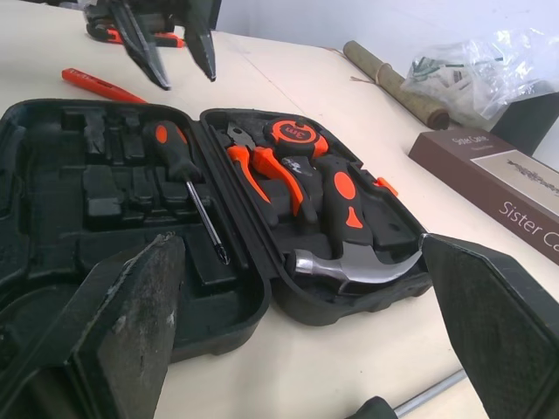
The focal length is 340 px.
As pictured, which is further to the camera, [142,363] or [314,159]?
[314,159]

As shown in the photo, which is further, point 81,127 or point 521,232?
point 521,232

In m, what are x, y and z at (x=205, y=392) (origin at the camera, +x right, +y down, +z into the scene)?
(-0.035, 0.088, 0.166)

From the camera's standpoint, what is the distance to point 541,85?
459mm

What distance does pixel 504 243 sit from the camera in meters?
0.348

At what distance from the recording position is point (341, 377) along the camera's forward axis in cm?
18.8

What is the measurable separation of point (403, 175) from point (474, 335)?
0.364 meters

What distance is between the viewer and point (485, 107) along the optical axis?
0.469 meters

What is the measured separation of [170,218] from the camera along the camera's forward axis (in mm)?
232

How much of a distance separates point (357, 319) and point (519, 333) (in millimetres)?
168

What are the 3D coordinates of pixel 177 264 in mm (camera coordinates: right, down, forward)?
(-28, 15, 94)

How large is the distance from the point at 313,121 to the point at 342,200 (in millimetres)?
150

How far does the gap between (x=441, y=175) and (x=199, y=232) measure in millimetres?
333

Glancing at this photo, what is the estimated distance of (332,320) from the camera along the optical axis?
0.201 meters

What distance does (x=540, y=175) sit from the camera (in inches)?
17.16

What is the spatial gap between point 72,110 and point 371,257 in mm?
273

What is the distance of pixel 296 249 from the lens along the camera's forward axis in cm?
22.6

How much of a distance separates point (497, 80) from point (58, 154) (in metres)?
0.531

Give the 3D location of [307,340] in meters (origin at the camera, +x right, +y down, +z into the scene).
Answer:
(0.017, 0.076, 0.201)

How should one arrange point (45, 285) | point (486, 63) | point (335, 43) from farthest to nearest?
point (335, 43) > point (486, 63) > point (45, 285)

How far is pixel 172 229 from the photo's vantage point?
8.97 inches

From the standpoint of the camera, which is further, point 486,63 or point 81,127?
point 486,63

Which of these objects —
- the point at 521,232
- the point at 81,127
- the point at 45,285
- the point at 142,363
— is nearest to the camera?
the point at 142,363
